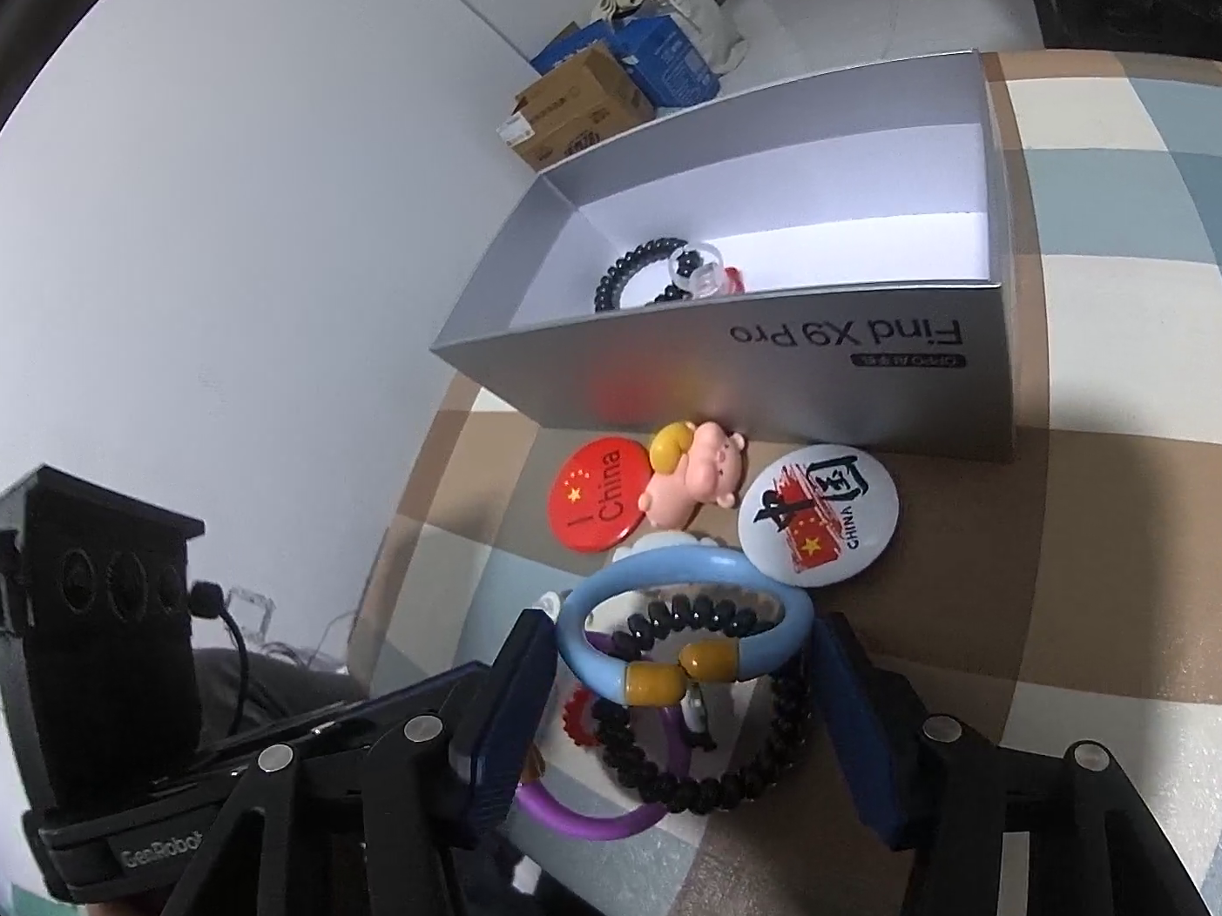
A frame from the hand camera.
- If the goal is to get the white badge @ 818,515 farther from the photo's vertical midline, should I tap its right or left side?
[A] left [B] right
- [A]
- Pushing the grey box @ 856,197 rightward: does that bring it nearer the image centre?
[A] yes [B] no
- [B]
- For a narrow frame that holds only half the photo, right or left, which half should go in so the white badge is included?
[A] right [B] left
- [A]
